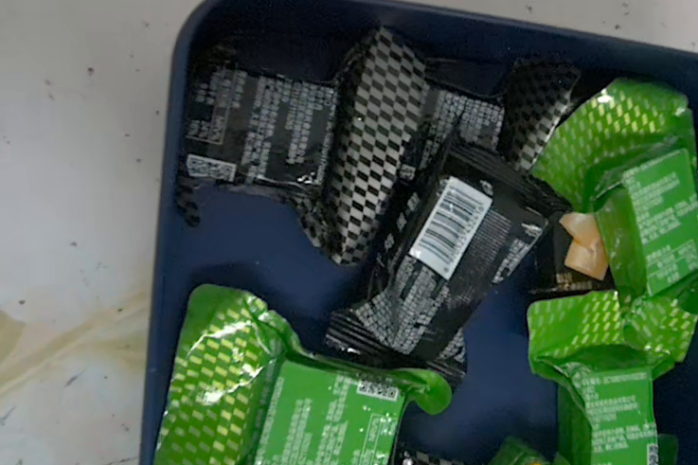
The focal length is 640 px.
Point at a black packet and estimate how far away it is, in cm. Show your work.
Position in the image: (477, 215)
Edge pixels: (387, 234), (486, 294)
Apparent size = sqrt((486 - 387)^2 + (294 - 234)^2) = 116 px
True size: about 3.6 cm
Depth = focal length * true size / apparent size = 640 * 3.6 / 116 = 19.9 cm
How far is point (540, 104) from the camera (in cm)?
20.9
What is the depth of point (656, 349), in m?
0.231
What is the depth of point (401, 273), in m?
0.198
